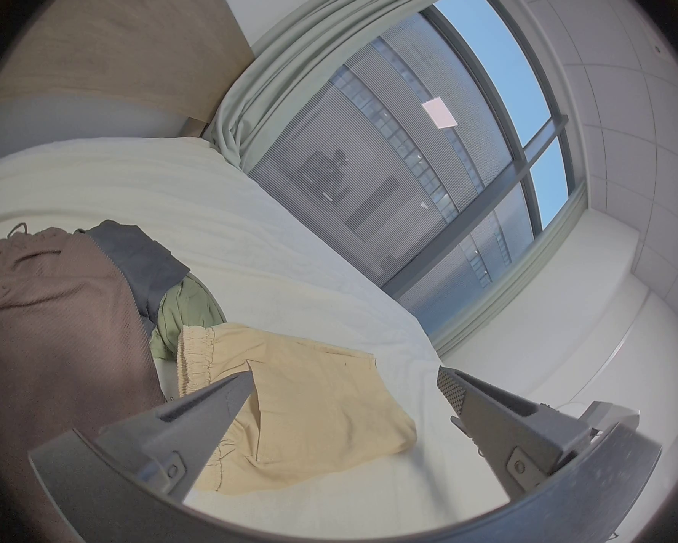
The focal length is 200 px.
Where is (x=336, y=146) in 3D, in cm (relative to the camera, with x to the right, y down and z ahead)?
(-1.5, -71.8, 102.8)

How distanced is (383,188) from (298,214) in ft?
1.863

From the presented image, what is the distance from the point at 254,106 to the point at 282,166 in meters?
0.373

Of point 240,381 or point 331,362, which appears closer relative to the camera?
point 240,381

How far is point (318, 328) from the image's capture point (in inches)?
18.14

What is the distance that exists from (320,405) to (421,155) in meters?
1.403

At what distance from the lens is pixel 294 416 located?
197 millimetres

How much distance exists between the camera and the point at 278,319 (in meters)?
0.377

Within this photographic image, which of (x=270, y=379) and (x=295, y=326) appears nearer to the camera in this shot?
(x=270, y=379)

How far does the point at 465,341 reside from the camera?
1841 mm

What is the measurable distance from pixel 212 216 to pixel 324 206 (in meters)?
0.853

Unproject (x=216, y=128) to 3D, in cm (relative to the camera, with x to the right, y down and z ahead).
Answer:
(-55.6, -64.6, 68.7)

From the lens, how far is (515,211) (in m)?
1.371

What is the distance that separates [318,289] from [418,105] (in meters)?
1.253

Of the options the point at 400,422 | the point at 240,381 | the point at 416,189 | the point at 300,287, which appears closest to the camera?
the point at 240,381

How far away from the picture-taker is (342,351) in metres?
0.448

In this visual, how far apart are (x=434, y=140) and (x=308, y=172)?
848 millimetres

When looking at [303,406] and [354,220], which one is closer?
[303,406]

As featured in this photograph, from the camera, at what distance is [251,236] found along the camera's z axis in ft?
1.695

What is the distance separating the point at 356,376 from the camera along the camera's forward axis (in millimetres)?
422

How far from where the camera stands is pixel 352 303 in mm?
745

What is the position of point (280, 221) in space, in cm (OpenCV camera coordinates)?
(-24.8, -21.2, 80.5)

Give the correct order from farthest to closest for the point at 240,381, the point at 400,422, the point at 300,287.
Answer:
the point at 300,287 → the point at 400,422 → the point at 240,381
